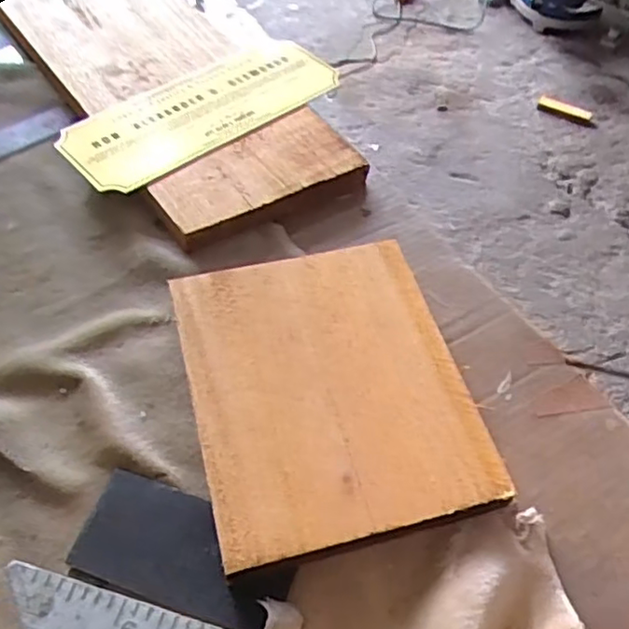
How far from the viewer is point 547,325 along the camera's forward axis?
1.357 m

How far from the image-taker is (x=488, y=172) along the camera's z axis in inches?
64.59

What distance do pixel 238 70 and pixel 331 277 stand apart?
9.16 inches

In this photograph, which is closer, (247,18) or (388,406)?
(388,406)

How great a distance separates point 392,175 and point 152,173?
1.202 m

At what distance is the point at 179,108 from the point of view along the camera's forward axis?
0.494 meters

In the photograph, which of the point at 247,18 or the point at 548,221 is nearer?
the point at 548,221

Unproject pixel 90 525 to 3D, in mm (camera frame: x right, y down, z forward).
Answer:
(-109, 103, 316)

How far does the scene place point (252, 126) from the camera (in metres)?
0.480

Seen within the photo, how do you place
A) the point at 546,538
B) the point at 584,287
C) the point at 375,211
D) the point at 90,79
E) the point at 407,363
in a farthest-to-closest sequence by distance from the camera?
the point at 584,287 → the point at 90,79 → the point at 375,211 → the point at 407,363 → the point at 546,538

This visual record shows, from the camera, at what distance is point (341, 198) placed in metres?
0.471

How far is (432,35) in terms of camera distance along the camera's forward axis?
200.1 cm

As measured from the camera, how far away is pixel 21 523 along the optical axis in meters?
0.316

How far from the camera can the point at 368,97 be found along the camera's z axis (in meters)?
1.790

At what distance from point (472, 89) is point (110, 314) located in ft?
5.501

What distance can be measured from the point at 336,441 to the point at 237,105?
29.0 centimetres

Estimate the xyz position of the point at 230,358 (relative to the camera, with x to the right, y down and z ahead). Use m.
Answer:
(-0.046, 0.024, 0.355)

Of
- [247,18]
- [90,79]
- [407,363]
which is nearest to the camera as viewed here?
[407,363]

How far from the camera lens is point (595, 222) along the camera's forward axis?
154.2cm

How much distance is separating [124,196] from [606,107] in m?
1.751

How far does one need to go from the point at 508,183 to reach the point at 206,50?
4.044 ft

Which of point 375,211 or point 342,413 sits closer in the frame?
point 342,413

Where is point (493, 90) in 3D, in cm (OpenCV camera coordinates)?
(50.5, -63.1, 183.5)
